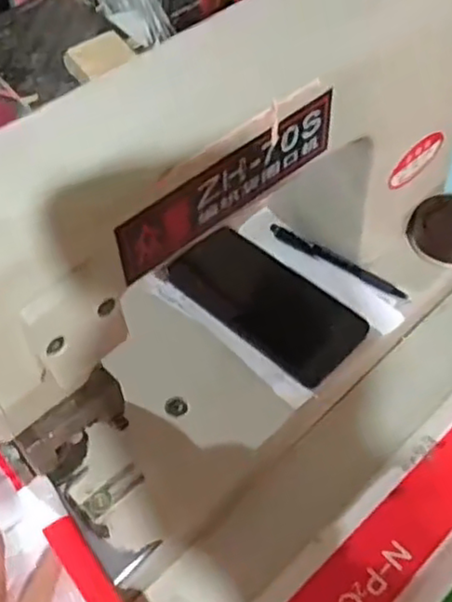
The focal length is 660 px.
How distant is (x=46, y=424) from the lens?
41.6 centimetres

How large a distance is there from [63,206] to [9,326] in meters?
0.06

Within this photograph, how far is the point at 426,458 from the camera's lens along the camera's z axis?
517 mm

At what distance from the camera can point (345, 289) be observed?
0.55 meters

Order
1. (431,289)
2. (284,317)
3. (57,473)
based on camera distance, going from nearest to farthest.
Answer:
(57,473) → (431,289) → (284,317)

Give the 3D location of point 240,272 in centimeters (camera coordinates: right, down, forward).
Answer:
(1.3, -2.7, 63.3)

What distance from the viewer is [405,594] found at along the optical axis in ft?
1.51

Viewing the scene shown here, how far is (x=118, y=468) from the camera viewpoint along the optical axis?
1.541 feet

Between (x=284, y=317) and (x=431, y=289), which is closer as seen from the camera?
(x=431, y=289)

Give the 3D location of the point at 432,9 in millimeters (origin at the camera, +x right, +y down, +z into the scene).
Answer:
(150, -211, 498)

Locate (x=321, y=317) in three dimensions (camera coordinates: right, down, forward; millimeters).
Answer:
(88, 16, 623)

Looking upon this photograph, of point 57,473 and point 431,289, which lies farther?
point 431,289

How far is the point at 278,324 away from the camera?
0.63m

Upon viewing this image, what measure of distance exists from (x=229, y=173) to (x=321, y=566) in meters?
0.29

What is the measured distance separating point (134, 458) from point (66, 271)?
202 millimetres

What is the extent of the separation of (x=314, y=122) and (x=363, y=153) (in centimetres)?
9.0

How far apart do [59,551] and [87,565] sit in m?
0.02

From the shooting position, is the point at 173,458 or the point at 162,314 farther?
the point at 162,314

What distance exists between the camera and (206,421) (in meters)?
0.63

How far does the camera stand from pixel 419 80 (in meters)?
0.53

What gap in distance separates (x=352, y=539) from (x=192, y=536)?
0.386 ft

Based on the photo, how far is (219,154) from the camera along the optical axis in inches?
14.16

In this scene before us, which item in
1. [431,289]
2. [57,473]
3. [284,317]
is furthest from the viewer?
[284,317]
